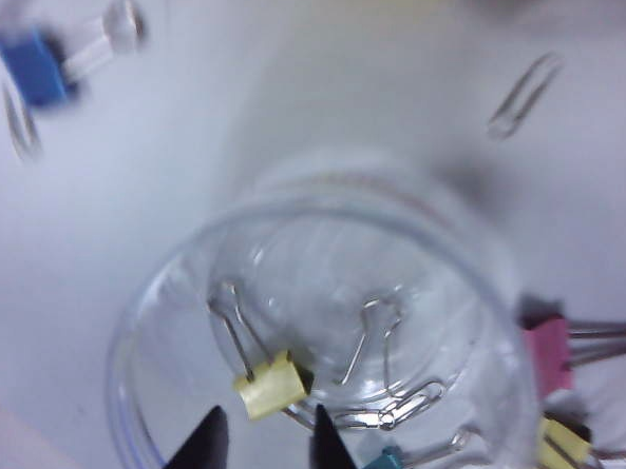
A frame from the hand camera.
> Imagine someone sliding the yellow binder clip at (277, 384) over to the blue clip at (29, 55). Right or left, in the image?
Left.
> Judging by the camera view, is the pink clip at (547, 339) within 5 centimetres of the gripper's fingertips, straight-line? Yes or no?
No.
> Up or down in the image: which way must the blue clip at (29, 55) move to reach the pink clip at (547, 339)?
Down.
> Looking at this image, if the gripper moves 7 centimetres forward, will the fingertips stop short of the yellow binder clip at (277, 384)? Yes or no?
No.
